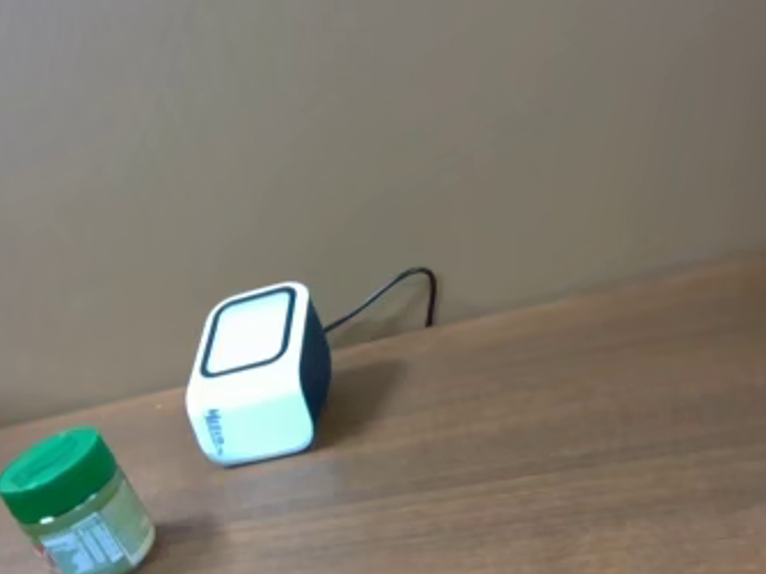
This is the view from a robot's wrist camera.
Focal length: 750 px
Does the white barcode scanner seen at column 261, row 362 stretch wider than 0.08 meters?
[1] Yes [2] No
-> 1
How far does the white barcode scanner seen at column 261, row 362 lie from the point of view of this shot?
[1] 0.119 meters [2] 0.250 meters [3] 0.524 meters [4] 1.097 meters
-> 3
